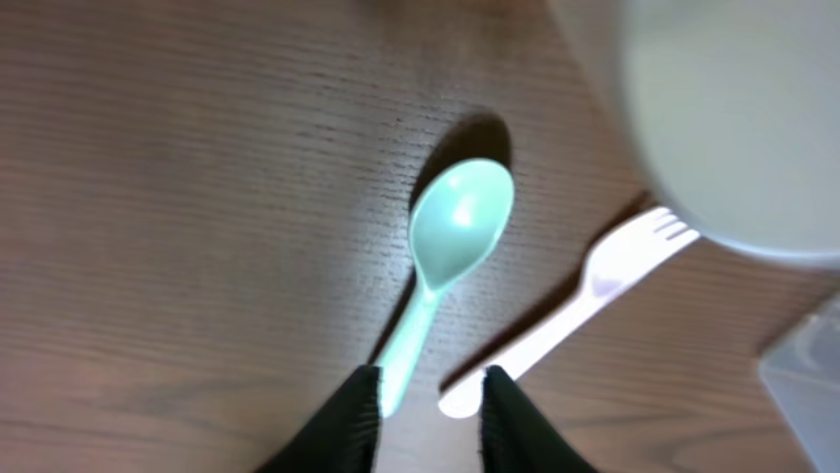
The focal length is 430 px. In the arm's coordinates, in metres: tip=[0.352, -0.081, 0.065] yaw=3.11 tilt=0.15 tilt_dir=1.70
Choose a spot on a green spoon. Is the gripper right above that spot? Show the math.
Green spoon: at (465, 202)
Going straight down, the gripper lands at: (416, 224)
Offset right in the picture ≈ 0.017 m
Offset up in the picture ≈ 0.011 m
Picture right, in the arm's axes = (cos(yaw), sin(yaw)) = (cos(3.11), sin(3.11)) = (-1.000, 0.032)
Picture up, in the arm's axes = (-sin(yaw), cos(yaw)) = (-0.032, -1.000)
Move = offset right · picture right + offset up · picture up = 0.017 · (-1.000, 0.032) + 0.011 · (-0.032, -1.000) = (-0.017, -0.010) m
Goal = tip + move = (0.352, -0.081) + (-0.017, -0.010) = (0.335, -0.091) m
Length of the move = √((-0.017)² + (-0.010)²) = 0.01972 m
Lined up (within 0.02 m)? 0.01972 < 0.02, so yes
